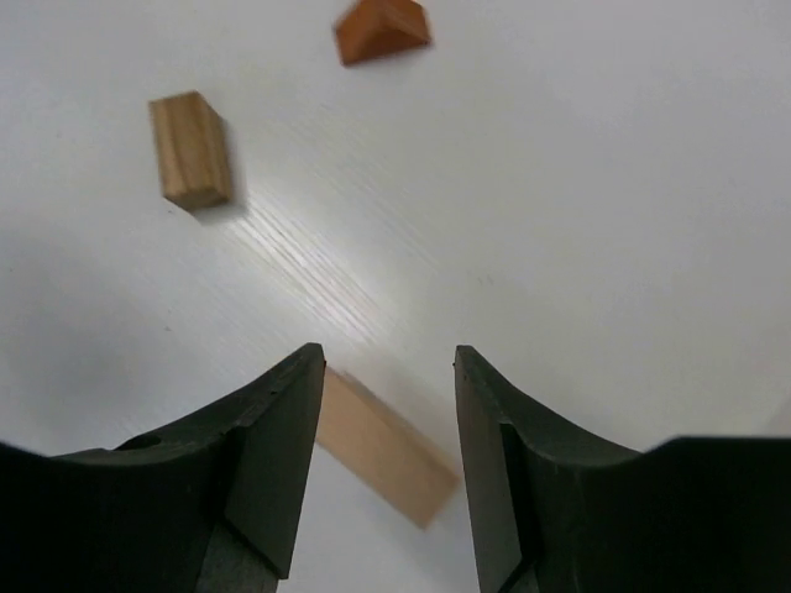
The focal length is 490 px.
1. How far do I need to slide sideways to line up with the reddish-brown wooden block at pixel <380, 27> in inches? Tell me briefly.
Roughly 0.4 inches to the left.
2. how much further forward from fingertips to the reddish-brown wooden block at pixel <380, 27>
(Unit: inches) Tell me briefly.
The reddish-brown wooden block at pixel <380, 27> is 8.6 inches ahead.
